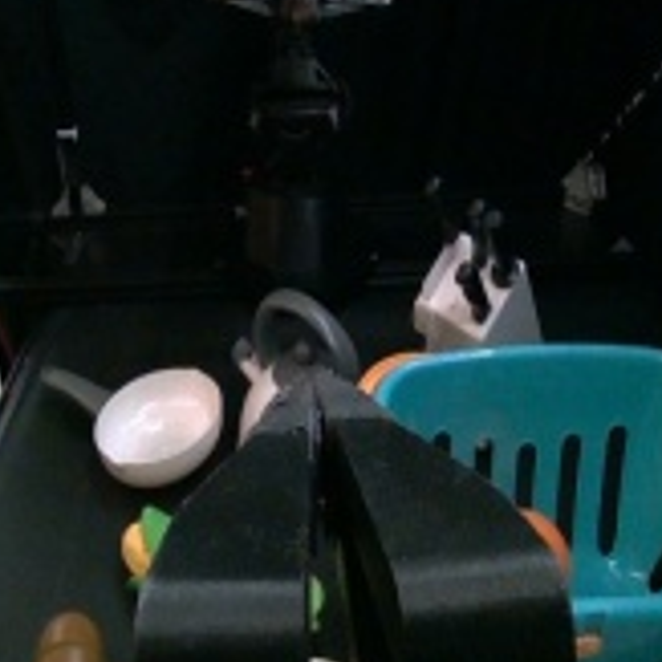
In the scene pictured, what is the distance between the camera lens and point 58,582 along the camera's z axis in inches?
19.33

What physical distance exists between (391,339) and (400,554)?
65.3cm

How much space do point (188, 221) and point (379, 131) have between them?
29.8cm

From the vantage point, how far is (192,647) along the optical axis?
0.231ft

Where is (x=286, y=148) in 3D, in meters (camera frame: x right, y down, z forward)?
(-0.054, -0.163, 0.757)

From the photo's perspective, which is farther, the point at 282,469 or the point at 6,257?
the point at 6,257

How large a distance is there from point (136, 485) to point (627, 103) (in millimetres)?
727

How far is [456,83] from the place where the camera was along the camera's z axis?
898 millimetres

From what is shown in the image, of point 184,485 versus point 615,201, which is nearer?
point 184,485

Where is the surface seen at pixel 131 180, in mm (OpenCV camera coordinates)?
(-298, -168, 934)

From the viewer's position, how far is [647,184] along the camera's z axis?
0.817m

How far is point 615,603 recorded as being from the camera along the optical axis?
0.315 metres

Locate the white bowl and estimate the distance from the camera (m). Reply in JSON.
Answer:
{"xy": [164, 428], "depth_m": 0.597}

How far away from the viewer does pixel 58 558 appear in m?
0.509

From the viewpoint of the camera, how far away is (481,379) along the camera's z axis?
46.8cm

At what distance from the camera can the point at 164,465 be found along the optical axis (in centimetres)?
53.9

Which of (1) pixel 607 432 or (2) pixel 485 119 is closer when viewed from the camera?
(1) pixel 607 432
